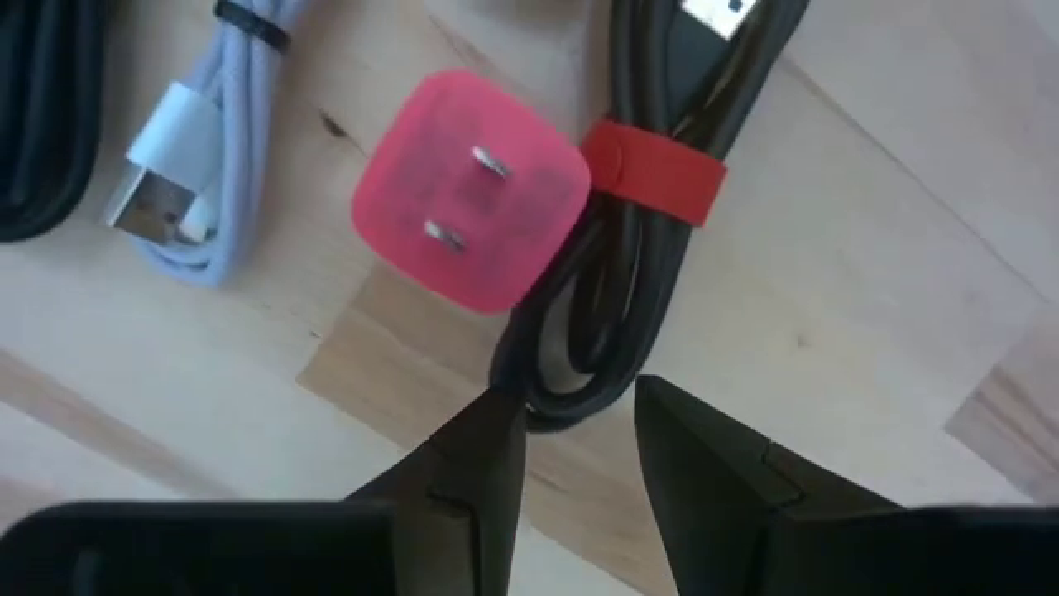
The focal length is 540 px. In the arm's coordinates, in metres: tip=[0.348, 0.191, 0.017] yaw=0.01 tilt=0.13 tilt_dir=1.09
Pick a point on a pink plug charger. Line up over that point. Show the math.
Pink plug charger: pixel (472, 189)
Where the gripper would land: (579, 379)
Gap right in the picture ≈ -0.022 m
Gap up in the picture ≈ 0.040 m
Picture right, in the arm's axes = (cos(yaw), sin(yaw)) = (cos(0.01), sin(0.01)) = (1.000, 0.010)
Picture up, in the arm's axes = (-sin(yaw), cos(yaw)) = (-0.010, 1.000)
Move = gap right · picture right + gap up · picture up = -0.022 · (1.000, 0.010) + 0.040 · (-0.010, 1.000) = (-0.022, 0.040) m
New position = tip + move = (0.348, 0.191) + (-0.022, 0.040) = (0.326, 0.231) m
Distance to move = √((-0.022)² + 0.040²) = 0.046 m
Lined up already (within 0.02 m)? 0.046 ≥ 0.02, so no
